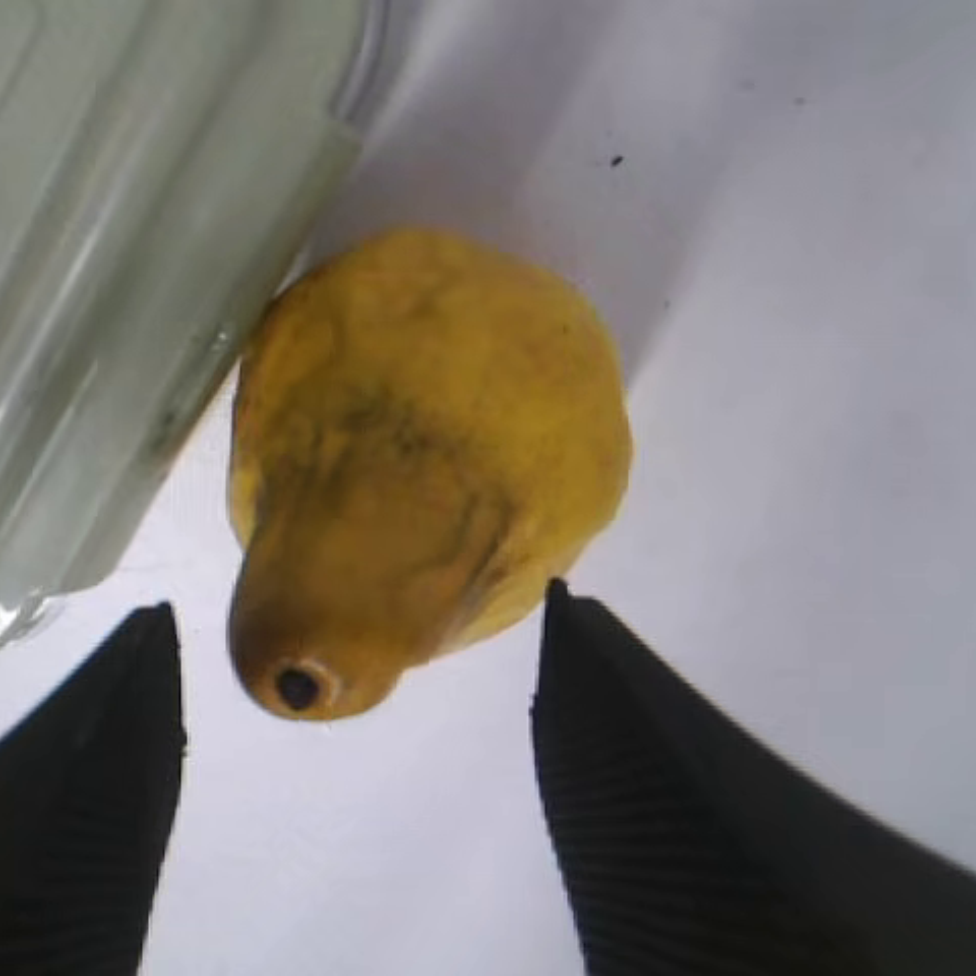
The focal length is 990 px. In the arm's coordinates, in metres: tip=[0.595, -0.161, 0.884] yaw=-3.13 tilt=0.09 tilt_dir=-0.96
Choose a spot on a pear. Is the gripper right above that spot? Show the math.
Pear: at (425, 478)
Spot straight below the gripper: (359, 650)
Error right in the image: about 0.008 m
Error up in the image: about 0.015 m
Image right, in the arm's axes = (cos(yaw), sin(yaw)) = (cos(-3.13), sin(-3.13)) = (-1.000, -0.012)
Image up, in the arm's axes = (-sin(yaw), cos(yaw)) = (0.012, -1.000)
Move = error right * image right + error up * image up = 0.008 * (-1.000, -0.012) + 0.015 * (0.012, -1.000) = (-0.008, -0.015) m
Goal = tip + move = (0.595, -0.161) + (-0.008, -0.015) = (0.587, -0.176) m
Distance to move = sqrt((-0.008)^2 + (-0.015)^2) = 0.017 m
Lined up (within 0.02 m)? 0.017 < 0.02, so yes
